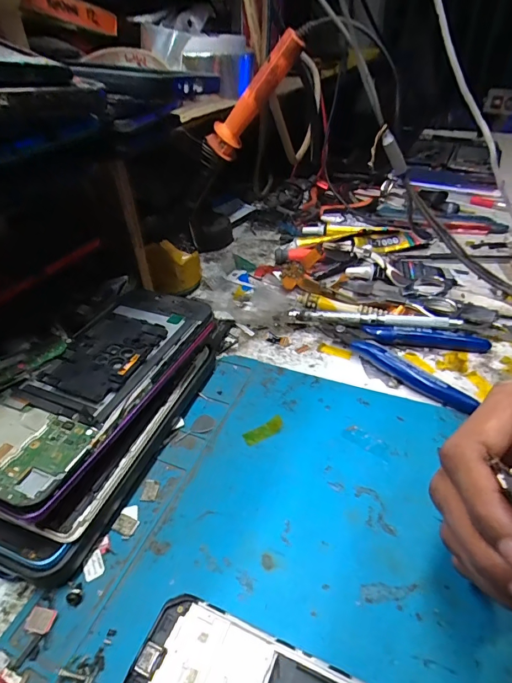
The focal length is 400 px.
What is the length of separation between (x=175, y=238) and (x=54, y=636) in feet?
1.034

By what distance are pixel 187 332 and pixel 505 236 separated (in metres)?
0.392

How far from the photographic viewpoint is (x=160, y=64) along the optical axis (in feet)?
1.109

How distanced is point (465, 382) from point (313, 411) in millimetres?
110

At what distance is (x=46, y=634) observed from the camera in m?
0.171

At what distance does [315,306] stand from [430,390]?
114mm

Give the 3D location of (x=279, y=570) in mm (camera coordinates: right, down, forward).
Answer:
(11, 108, 188)

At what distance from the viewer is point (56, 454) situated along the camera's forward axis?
0.605ft

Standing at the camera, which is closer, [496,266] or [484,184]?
[496,266]

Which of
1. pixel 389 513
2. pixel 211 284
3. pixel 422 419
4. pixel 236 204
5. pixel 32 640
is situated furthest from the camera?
pixel 236 204

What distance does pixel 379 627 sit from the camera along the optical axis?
16.8 centimetres

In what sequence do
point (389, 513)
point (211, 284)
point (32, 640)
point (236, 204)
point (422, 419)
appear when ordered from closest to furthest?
point (32, 640) < point (389, 513) < point (422, 419) < point (211, 284) < point (236, 204)

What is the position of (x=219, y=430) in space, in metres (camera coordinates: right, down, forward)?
(-0.023, 0.057, 0.254)

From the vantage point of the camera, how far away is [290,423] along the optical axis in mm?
255

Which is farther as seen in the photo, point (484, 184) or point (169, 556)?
point (484, 184)

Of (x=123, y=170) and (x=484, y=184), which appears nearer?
(x=123, y=170)

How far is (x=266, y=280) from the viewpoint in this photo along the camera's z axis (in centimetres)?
38.4

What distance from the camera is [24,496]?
169mm

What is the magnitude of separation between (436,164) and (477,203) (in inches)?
6.07

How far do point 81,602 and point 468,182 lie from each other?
2.154 feet

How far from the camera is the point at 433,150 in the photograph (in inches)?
26.99

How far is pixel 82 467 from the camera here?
0.183 m

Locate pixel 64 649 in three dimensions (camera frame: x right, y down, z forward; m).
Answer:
(-0.080, 0.129, 0.167)
